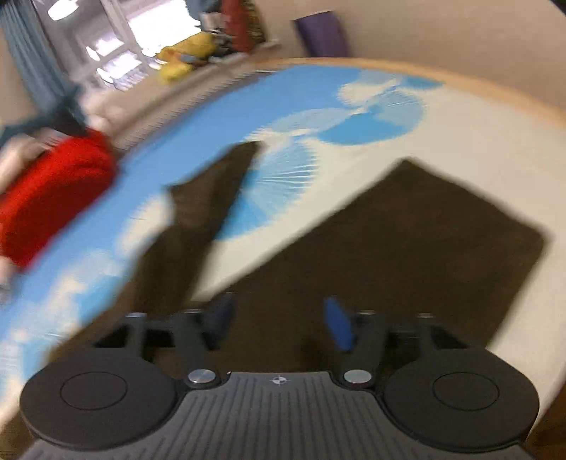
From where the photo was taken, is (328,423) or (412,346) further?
(412,346)

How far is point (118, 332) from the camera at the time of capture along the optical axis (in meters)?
0.075

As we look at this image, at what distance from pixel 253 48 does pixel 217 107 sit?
569 millimetres

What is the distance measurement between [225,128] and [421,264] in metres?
0.650

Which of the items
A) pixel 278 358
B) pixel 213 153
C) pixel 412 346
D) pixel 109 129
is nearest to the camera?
pixel 412 346

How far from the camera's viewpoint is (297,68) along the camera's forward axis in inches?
35.15

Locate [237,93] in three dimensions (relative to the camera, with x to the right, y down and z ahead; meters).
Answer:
(-0.171, -0.584, 0.944)

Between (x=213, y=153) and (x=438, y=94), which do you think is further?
(x=213, y=153)

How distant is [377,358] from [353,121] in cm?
51.8

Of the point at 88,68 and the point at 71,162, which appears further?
the point at 88,68

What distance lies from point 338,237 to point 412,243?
84 millimetres

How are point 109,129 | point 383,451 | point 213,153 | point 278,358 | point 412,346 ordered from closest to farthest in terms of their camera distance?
point 383,451
point 412,346
point 278,358
point 213,153
point 109,129

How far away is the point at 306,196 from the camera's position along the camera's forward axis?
0.376 metres

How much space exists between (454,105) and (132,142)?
4.164 feet

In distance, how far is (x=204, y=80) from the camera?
3.728 ft

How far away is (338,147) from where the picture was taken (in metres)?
0.439

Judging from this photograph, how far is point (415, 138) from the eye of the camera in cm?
37.8

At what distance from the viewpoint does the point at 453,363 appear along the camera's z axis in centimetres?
5.4

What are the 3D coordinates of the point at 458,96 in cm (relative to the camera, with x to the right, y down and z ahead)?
(38.4, -30.7, 41.3)

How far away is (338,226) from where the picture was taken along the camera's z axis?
0.307 metres

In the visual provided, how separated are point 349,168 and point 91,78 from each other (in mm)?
2165

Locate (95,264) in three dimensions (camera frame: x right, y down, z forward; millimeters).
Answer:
(-402, 56, 472)

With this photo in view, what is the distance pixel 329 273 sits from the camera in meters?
0.260
